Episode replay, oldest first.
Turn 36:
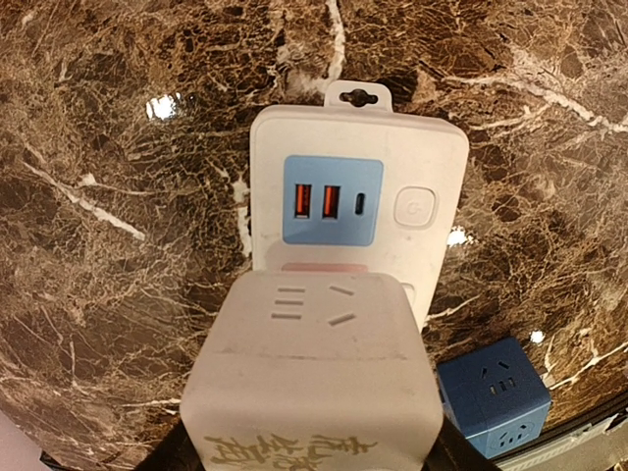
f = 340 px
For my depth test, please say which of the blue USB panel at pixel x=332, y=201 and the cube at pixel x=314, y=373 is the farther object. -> the blue USB panel
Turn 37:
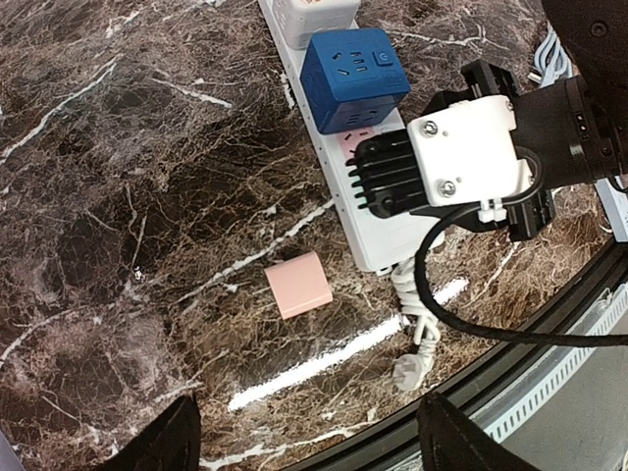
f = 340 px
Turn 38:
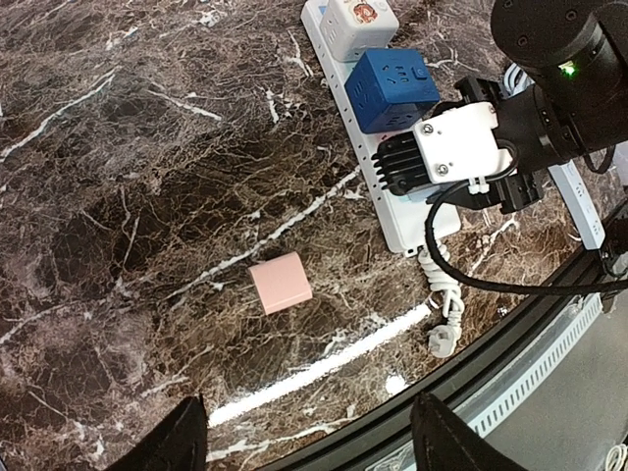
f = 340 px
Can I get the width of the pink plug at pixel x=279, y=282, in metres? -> 0.042 m
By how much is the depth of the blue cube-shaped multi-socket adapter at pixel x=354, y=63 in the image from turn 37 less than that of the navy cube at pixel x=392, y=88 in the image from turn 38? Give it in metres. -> 0.045 m
